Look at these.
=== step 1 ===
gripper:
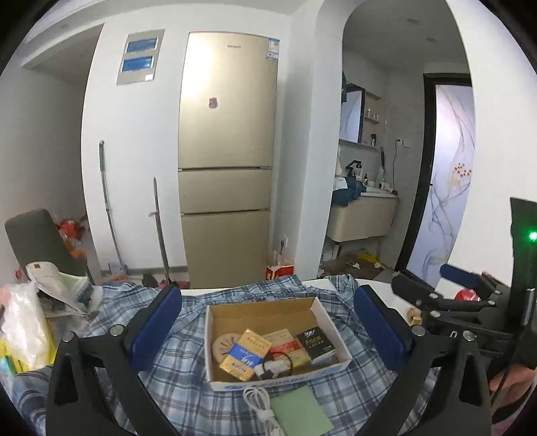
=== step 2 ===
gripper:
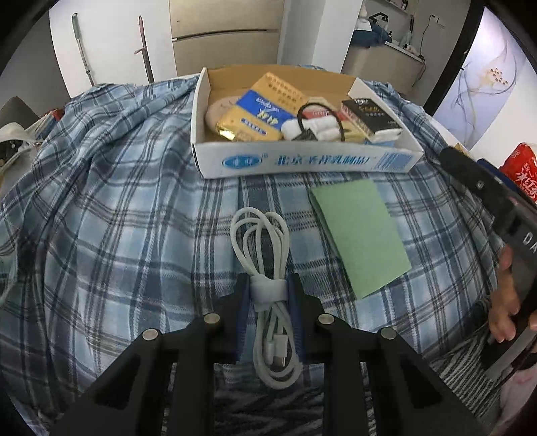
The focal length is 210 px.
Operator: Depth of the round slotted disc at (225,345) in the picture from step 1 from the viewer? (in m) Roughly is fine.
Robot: 0.32 meters
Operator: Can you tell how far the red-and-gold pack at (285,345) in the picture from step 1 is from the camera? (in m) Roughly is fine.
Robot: 0.33 meters
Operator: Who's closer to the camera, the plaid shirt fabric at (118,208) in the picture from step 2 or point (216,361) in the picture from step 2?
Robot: point (216,361) in the picture from step 2
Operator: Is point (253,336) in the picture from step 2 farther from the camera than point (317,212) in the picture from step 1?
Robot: no
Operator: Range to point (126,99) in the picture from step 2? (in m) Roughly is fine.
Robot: 0.23 meters
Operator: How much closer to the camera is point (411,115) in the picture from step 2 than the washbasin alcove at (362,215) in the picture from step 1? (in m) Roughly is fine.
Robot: 1.32 meters
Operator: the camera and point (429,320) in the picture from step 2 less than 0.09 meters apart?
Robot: no
